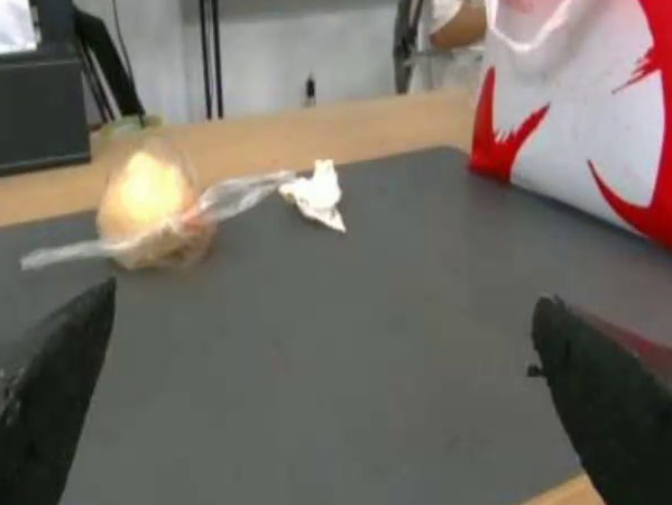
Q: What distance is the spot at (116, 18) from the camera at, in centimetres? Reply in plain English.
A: Looks like 260.8 cm.
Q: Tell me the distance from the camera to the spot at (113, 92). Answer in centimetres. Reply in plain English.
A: I'd say 223.3 cm.
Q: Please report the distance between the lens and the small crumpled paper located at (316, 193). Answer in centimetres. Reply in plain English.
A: Depth: 48.1 cm.
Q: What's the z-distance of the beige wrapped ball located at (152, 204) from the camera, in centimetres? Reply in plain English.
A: Roughly 39.3 cm from the viewpoint.
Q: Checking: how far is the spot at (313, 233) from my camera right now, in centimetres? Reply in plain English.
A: Roughly 46.4 cm from the viewpoint.
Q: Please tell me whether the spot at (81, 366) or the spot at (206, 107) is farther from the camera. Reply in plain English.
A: The spot at (206, 107), by depth.
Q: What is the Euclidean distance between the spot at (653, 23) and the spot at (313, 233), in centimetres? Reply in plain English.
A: My estimate is 25.9 cm.
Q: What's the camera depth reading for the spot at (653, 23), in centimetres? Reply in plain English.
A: That's 39.2 cm.
